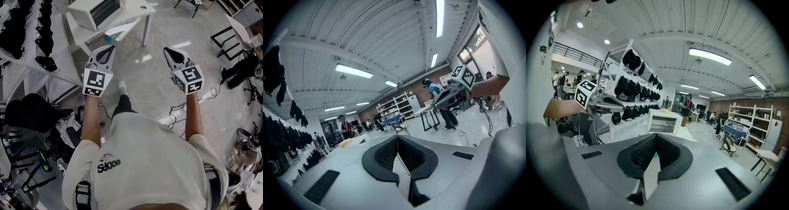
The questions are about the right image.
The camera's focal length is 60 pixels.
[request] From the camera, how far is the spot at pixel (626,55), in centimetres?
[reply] 64.8 cm
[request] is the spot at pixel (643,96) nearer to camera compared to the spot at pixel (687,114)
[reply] Yep
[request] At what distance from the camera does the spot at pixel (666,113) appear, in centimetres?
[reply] 82.0 cm
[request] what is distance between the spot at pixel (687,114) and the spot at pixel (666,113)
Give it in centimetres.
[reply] 200.4 cm
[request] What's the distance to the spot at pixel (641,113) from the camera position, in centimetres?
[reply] 130.3 cm
